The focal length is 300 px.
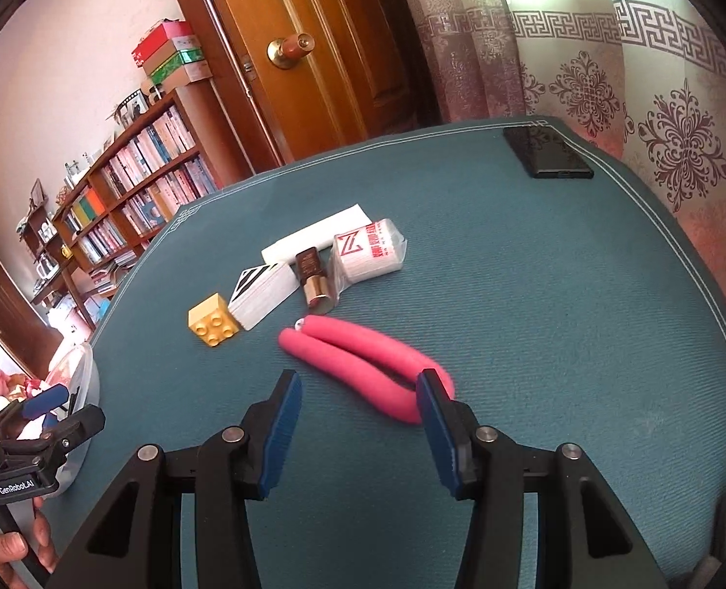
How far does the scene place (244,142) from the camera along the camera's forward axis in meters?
1.113

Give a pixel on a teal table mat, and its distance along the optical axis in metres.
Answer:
(531,316), 0.159 metres

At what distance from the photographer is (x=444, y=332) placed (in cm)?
17.3

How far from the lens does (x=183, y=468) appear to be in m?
0.062

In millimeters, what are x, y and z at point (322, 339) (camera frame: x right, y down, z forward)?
(-25, 27, 179)

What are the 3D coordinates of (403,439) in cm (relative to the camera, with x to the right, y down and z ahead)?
(2.1, 7.3, 13.7)

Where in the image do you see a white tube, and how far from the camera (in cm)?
[313, 241], 25.6 cm

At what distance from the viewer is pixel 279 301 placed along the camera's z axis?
235mm

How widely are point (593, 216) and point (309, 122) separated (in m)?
0.536

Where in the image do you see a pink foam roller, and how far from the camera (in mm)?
(361, 364), 156 mm

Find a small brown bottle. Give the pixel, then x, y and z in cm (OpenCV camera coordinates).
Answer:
[313, 276], at (-3.6, -1.3, 21.7)

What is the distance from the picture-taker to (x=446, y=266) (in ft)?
0.686

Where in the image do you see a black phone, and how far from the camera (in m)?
(546, 153), 0.272 m

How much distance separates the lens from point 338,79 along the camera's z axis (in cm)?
54.4

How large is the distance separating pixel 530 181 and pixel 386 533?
0.314m

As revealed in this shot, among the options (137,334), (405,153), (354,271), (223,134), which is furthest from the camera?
(223,134)

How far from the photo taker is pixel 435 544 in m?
0.095

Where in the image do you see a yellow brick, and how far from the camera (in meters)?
(213, 326), 0.215 meters

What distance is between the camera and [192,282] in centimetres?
31.5

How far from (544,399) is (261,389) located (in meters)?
0.170

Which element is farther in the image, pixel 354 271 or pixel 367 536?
pixel 354 271

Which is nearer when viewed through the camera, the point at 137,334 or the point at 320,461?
the point at 320,461

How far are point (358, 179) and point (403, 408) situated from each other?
30.1cm
